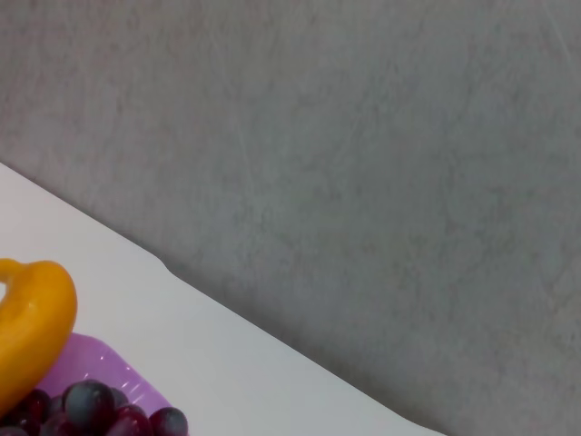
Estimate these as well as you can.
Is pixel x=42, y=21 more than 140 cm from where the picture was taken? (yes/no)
No
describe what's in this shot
A white surface in front of a plain grey backdrop, with dark red grapes on a purple plate and a curved shiny orange-yellow object at the lower left.
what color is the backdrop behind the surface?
grey
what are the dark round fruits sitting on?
a purple plate
